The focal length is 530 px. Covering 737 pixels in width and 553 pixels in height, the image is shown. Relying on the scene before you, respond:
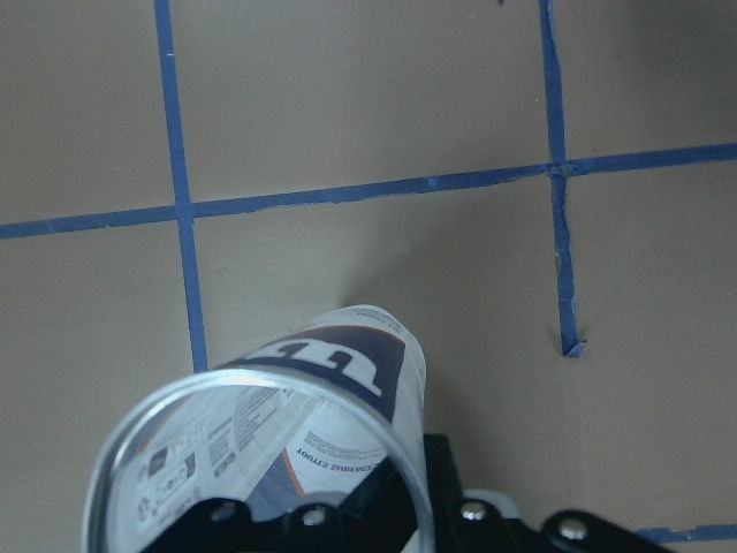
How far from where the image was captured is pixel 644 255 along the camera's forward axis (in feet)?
1.09

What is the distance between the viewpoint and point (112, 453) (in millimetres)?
162

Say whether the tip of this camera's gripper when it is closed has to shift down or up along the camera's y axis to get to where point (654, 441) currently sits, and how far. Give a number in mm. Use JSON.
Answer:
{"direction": "down", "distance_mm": 47}

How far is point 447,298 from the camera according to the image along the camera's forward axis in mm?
345

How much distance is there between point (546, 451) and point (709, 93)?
0.24 metres

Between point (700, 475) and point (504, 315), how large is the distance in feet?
0.52

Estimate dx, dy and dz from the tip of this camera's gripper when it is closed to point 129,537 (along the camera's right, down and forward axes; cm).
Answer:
(-8.6, 2.1, 0.0)

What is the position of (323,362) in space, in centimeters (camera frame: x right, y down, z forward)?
(-1.6, 2.7, 16.8)

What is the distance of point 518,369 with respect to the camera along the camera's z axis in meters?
0.34

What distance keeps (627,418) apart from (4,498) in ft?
1.44

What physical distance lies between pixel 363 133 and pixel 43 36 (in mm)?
230

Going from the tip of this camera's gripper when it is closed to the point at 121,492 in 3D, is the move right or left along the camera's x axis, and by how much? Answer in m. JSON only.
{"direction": "left", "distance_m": 0.089}

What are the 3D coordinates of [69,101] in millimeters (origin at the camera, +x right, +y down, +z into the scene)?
(-207, -118, 361)

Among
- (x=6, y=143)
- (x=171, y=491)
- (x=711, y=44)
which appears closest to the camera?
(x=171, y=491)

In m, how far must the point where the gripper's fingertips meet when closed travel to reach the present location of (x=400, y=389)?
0.03

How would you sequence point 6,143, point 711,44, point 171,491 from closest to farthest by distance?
point 171,491 < point 711,44 < point 6,143

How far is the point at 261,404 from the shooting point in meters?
0.24

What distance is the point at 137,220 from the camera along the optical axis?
362mm

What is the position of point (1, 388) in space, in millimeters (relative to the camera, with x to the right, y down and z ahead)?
(-266, 81, 379)

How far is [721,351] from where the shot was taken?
33.0 cm

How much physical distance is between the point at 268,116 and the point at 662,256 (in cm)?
26.5

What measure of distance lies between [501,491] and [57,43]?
1.387 feet

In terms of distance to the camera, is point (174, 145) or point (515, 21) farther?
point (174, 145)

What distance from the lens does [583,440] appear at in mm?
342

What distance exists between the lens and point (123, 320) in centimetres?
36.7
